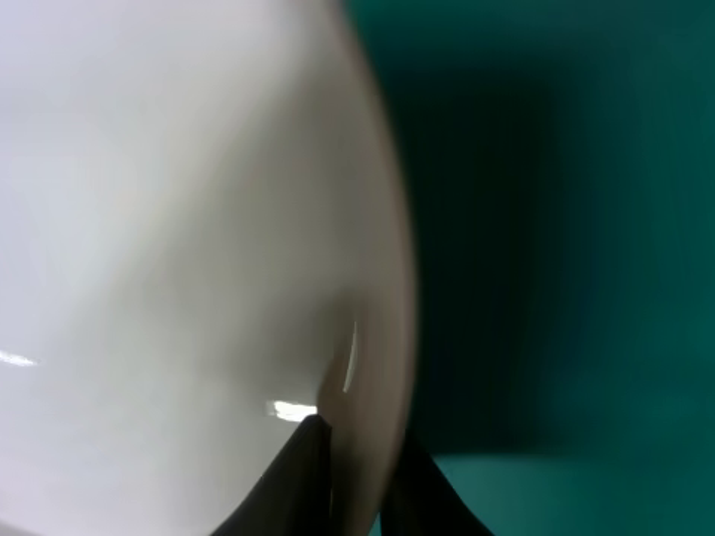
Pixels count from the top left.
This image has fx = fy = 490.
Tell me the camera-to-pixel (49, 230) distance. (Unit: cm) Somewhere near 11.1 centimetres.
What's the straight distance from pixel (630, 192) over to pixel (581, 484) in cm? roughly 5.5 centimetres
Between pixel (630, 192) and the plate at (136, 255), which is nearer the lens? Pixel (630, 192), I think.
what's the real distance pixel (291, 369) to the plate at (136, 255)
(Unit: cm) Around 4.4 centimetres, point to point.
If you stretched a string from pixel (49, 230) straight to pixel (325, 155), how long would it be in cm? I'd say 6.9 centimetres.
